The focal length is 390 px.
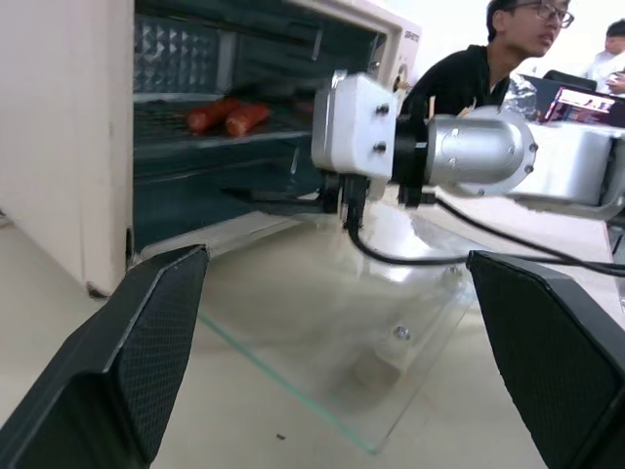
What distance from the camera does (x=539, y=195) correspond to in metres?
0.26

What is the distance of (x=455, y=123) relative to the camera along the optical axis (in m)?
0.24

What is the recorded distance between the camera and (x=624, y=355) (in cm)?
5.8

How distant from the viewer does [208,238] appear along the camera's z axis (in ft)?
0.77

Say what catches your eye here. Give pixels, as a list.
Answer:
- screen (586, 104)
- seated person (479, 60)

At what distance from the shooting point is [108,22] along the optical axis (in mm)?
147

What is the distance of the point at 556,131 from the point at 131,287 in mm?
269

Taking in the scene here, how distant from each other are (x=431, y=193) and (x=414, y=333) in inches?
3.80

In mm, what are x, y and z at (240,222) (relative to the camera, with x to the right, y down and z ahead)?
(-49, -9, 263)

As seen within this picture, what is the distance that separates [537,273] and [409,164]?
175 mm

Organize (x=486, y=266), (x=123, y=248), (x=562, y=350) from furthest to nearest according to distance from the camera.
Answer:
1. (x=123, y=248)
2. (x=486, y=266)
3. (x=562, y=350)

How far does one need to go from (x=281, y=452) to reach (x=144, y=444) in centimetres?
12.7

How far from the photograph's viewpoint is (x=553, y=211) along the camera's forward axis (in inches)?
10.68

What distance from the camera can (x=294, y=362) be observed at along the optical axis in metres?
0.22

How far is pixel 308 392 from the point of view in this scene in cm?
20.6

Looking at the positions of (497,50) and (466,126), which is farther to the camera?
(497,50)

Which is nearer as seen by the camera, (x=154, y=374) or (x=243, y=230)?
(x=154, y=374)

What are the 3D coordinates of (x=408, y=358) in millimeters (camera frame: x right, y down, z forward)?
(60, 77, 242)
